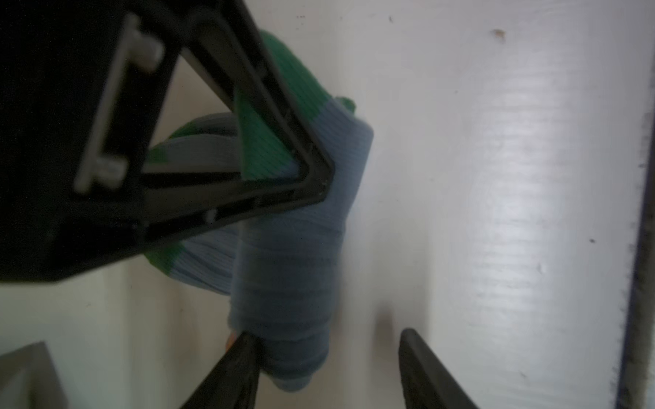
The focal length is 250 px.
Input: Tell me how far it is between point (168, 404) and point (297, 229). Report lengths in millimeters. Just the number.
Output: 180
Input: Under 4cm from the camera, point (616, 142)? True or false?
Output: false
